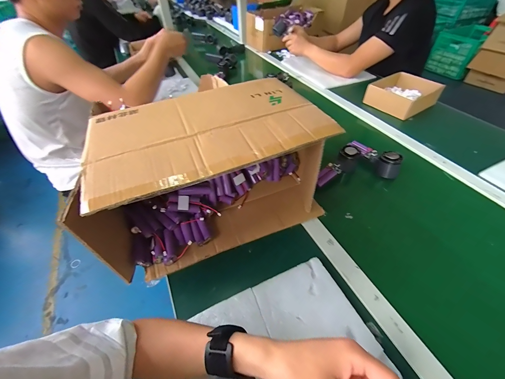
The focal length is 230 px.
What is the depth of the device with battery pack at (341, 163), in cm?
61.2
